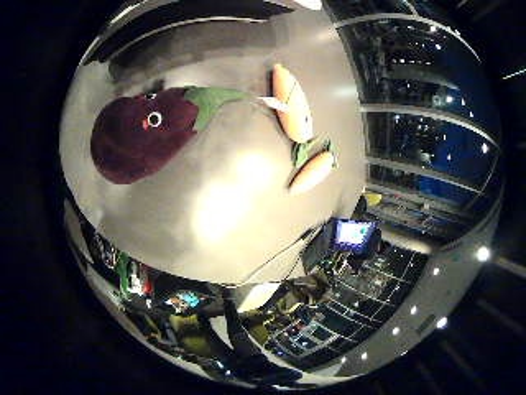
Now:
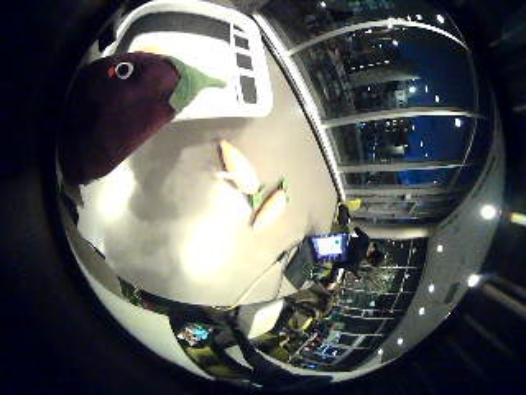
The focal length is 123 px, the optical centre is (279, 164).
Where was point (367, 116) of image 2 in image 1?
[406, 108]
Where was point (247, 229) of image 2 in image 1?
[283, 190]
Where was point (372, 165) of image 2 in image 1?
[398, 163]
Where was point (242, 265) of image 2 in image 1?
[265, 237]
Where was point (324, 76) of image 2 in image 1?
[366, 58]
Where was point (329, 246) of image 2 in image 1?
[352, 233]
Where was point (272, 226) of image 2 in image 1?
[307, 194]
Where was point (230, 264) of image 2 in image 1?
[252, 233]
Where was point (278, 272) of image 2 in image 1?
[297, 252]
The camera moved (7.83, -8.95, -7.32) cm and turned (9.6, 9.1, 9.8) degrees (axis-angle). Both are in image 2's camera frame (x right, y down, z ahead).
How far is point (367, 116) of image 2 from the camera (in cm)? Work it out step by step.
In image 1: (406, 108)
Lens distortion: too large to triangulate
Depth by eye ≈ 157.7 cm
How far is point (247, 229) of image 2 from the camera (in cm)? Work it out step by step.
In image 1: (283, 190)
Lens distortion: too large to triangulate
Depth by eye ≈ 35.6 cm
